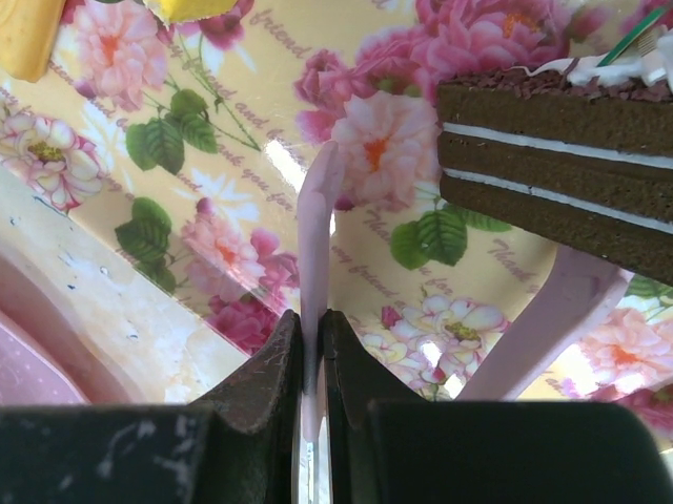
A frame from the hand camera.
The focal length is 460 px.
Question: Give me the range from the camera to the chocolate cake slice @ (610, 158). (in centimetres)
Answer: 7.6

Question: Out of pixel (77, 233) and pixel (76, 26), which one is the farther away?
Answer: pixel (77, 233)

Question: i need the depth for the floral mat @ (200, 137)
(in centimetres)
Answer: 13.3

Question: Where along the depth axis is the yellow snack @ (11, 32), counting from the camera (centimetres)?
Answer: 12.4

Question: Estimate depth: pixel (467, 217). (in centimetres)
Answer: 12.2

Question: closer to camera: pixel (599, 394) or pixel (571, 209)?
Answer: pixel (571, 209)

